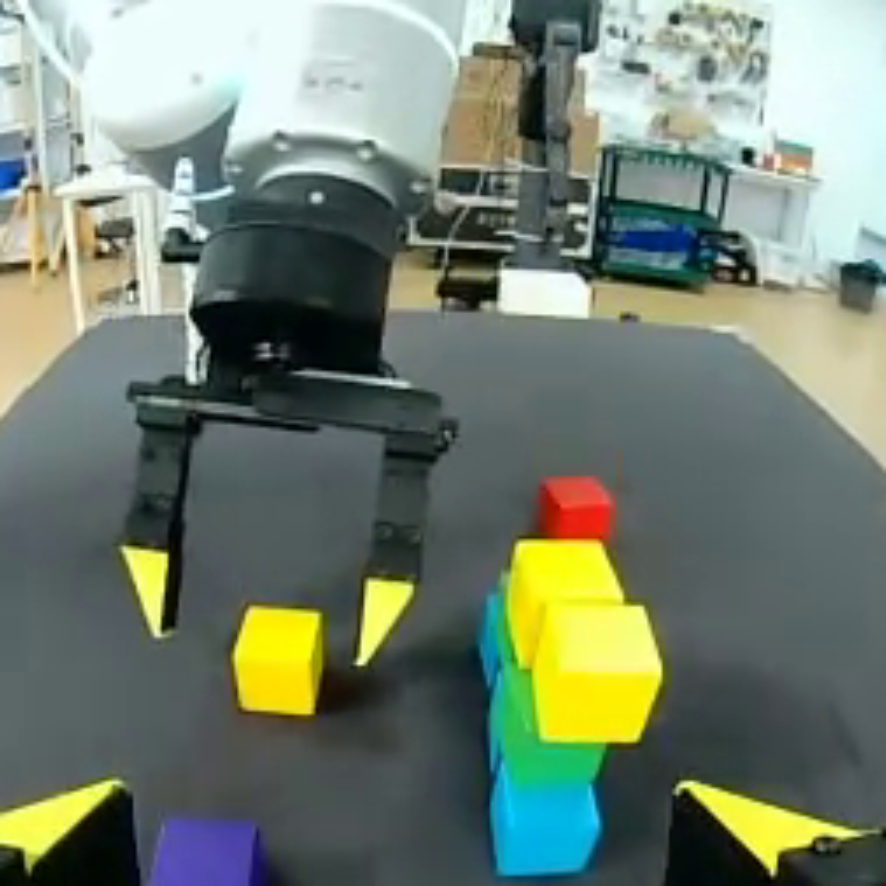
Suppose the purple cube @ (x=208, y=873) and the red cube @ (x=572, y=506) trade spots. Would the purple cube @ (x=208, y=873) then be the one farther right in the image?
A) no
B) yes
Answer: B
Suppose a laser rangefinder on the camera measures both. Which reflection returns sooner, the red cube @ (x=572, y=506) or the purple cube @ (x=208, y=873)?
A) the purple cube
B) the red cube
Answer: A
After rotating the image a quarter turn to the right, would the red cube @ (x=572, y=506) sit above or below the yellow cube @ (x=278, y=646)?
A) below
B) above
Answer: A
Suppose the purple cube @ (x=208, y=873) and the red cube @ (x=572, y=506) traded spots. Would the purple cube @ (x=208, y=873) then be nearer the camera than the red cube @ (x=572, y=506)?
A) yes
B) no
Answer: B
